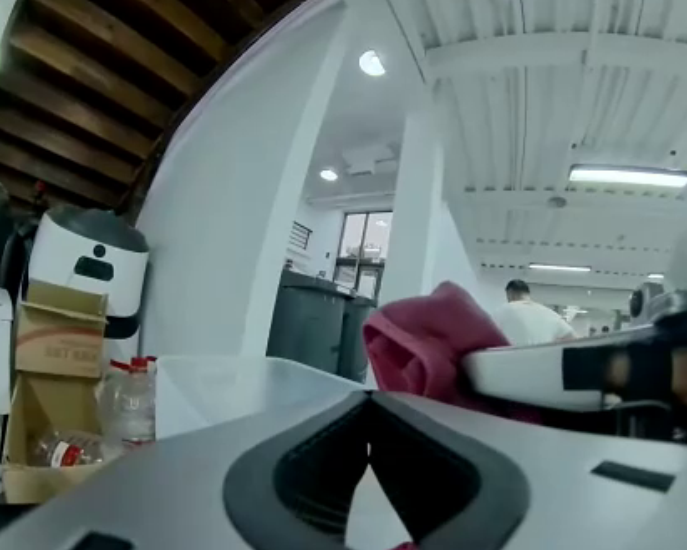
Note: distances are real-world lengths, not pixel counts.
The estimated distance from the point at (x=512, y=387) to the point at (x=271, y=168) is 0.89 m.
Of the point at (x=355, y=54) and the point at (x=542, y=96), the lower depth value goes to the point at (x=542, y=96).
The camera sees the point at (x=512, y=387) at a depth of 0.10 m.
